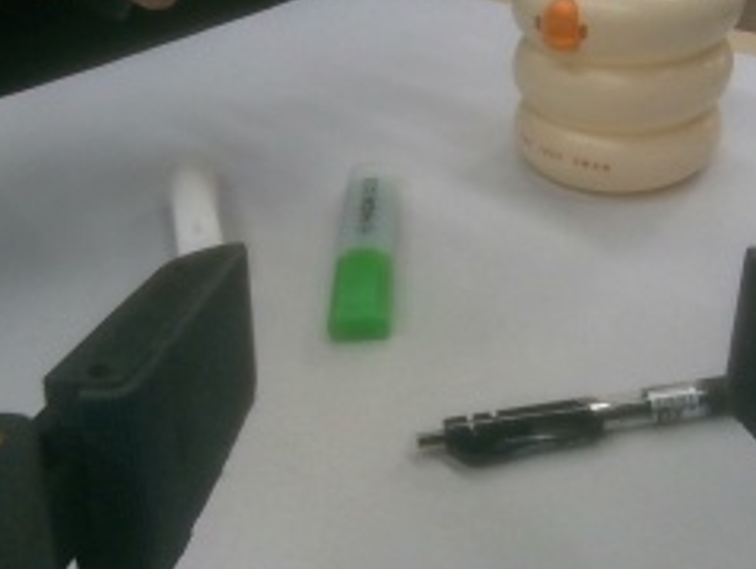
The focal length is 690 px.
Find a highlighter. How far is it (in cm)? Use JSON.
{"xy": [366, 246], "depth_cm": 29.4}
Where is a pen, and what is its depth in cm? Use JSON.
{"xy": [481, 437], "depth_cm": 21.6}
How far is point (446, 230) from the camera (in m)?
0.32
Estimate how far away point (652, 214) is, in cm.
32.0
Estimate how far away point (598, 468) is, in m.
0.21
